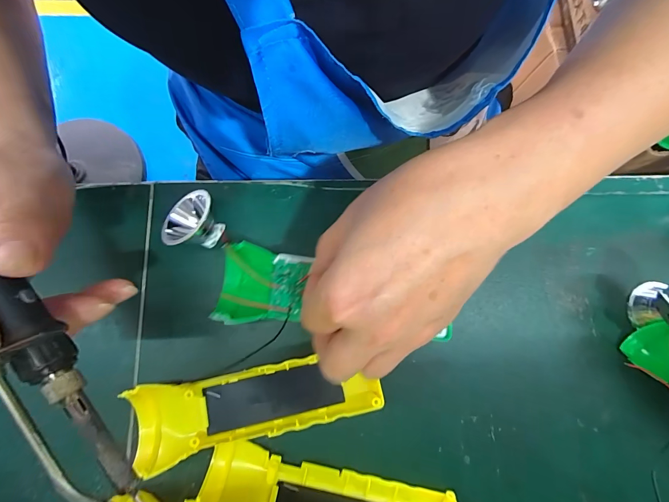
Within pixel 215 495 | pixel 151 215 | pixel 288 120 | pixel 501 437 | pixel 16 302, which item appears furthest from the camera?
pixel 151 215

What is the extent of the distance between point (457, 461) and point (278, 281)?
17.2cm

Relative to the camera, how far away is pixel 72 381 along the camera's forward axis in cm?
13.3

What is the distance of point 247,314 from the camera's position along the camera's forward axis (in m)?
0.224

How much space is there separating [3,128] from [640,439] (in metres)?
0.450

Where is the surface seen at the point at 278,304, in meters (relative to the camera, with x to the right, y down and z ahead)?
(-0.037, 0.035, 0.222)

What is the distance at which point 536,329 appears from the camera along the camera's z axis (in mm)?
249

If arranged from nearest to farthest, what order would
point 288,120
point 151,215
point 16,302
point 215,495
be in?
point 16,302, point 288,120, point 215,495, point 151,215

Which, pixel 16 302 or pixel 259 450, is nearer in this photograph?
pixel 16 302

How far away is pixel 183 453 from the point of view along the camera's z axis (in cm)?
20.3

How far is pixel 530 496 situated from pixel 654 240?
0.219m

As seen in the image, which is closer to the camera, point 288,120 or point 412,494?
point 288,120

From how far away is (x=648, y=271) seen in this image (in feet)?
0.857

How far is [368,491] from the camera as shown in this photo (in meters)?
0.219

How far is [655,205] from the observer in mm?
276

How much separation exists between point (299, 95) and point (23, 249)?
5.46 inches

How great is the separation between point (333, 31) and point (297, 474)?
256mm

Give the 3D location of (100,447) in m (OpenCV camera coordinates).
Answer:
(-0.091, 0.076, 0.131)

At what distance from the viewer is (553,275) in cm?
25.7

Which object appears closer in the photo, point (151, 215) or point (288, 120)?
point (288, 120)

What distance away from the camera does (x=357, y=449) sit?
0.229 m

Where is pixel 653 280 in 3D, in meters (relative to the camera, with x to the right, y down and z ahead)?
(0.244, 0.023, 0.258)

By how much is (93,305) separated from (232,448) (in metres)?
0.134
